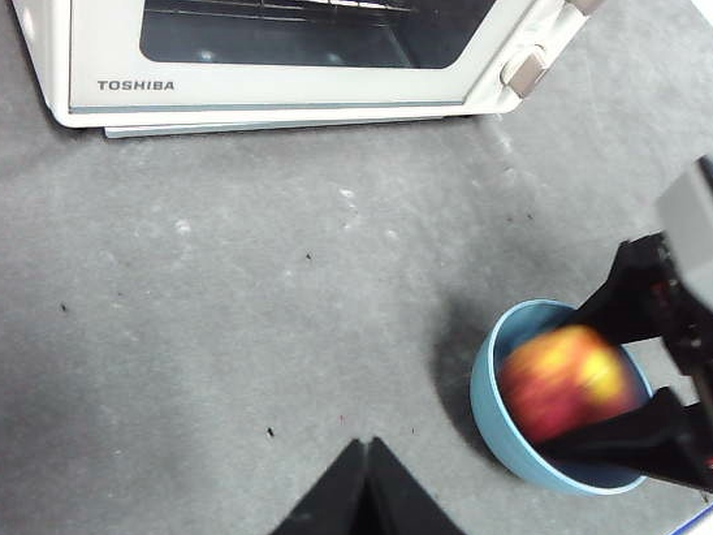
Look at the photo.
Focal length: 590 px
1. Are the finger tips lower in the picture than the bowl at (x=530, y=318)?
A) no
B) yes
B) yes
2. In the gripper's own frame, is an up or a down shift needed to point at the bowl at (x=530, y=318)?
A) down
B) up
A) down
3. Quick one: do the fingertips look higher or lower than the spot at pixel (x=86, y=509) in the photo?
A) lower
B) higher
B) higher
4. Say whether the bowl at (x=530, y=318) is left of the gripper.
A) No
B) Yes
A) No
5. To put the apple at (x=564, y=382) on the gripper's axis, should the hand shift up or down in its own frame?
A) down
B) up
A) down
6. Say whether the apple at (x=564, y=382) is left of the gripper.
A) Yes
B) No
B) No
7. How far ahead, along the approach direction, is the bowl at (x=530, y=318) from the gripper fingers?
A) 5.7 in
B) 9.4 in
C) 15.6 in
B) 9.4 in
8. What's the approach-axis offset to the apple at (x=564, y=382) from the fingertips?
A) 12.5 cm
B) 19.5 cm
B) 19.5 cm
